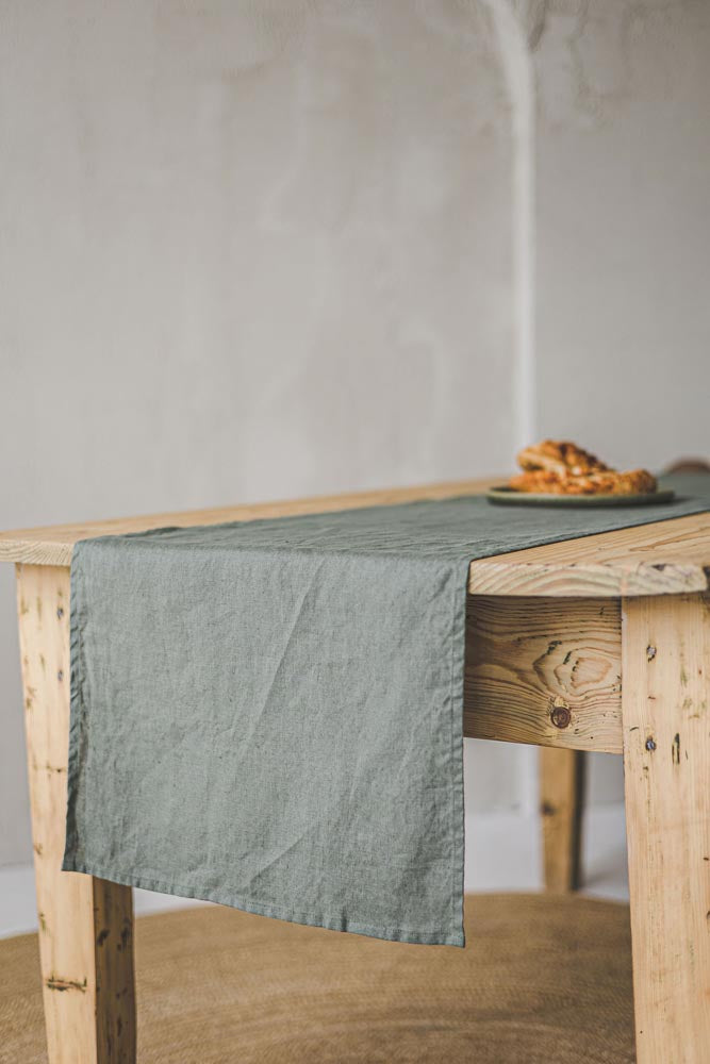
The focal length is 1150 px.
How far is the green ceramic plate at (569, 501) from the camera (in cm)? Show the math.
Endpoints: (486, 496), (675, 499)
Physical size ≈ 29.2 cm
Size in pixels = √((675 − 486)² + (499 − 496)²) = 189 px
Distance = focal length × physical size / size in pixels = 1150 × 29.2 / 189 = 177.7 cm
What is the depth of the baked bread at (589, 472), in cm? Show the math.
Endpoints: (517, 466), (654, 476)
Physical size ≈ 22.2 cm
Size in pixels = √((654 − 517)² + (476 − 466)²) = 137 px
Distance = focal length × physical size / size in pixels = 1150 × 22.2 / 137 = 186.4 cm
